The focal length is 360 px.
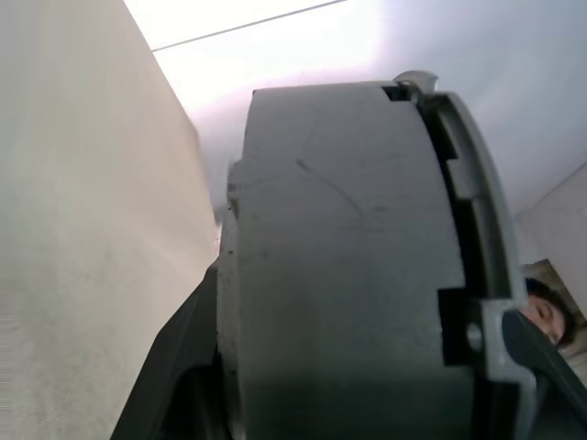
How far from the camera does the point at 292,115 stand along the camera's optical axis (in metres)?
0.071

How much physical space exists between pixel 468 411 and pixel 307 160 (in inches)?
1.93

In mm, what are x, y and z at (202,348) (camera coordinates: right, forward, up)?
(-16, 65, -23)

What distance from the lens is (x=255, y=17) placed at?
22.44 inches

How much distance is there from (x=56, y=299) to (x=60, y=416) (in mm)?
57

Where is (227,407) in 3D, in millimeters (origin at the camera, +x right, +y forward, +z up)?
(-11, 62, -32)

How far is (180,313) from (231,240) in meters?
0.023

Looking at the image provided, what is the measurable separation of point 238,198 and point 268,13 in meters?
0.603

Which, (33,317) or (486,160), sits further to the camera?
(33,317)

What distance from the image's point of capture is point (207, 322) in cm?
7.1

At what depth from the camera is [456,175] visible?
62mm

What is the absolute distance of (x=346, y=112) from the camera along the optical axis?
2.81 inches

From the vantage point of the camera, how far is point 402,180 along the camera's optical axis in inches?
2.47

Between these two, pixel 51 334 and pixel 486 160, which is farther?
pixel 51 334

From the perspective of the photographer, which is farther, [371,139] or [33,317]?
[33,317]

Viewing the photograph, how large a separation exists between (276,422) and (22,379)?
0.501ft

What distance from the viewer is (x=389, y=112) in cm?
7.1

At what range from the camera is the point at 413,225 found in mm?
60

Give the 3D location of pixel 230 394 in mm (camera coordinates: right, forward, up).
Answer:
(-11, 62, -30)

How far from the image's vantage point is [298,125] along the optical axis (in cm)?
7.0
